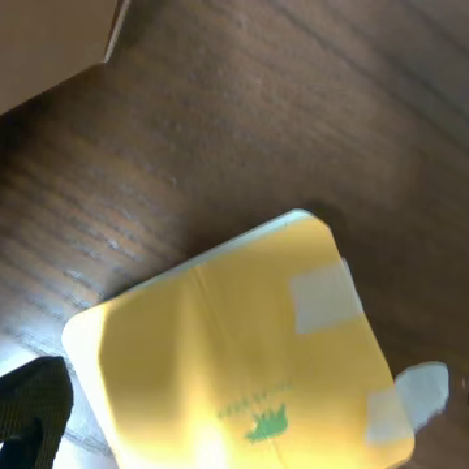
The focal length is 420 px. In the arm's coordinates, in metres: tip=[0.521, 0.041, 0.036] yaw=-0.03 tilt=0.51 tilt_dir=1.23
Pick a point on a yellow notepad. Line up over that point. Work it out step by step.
Yellow notepad: at (228, 360)
Going straight down, the gripper lands at: (251, 358)
Offset right in the image ~ -0.006 m
Offset up in the image ~ 0.000 m
Image right, in the arm's axes = (cos(yaw), sin(yaw)) = (cos(-0.03), sin(-0.03)) = (1.000, -0.030)
Image up, in the arm's axes = (-sin(yaw), cos(yaw)) = (0.030, 1.000)
Move = offset right * image right + offset up * image up = -0.006 * (1.000, -0.030) + 0.000 * (0.030, 1.000) = (-0.006, 0.000) m
New position = tip + move = (0.521, 0.041) + (-0.006, 0.000) = (0.515, 0.041) m
Distance to move = sqrt((-0.006)**2 + 0.000**2) = 0.006 m
Lined up already (within 0.02 m)? 0.006 < 0.02, so yes
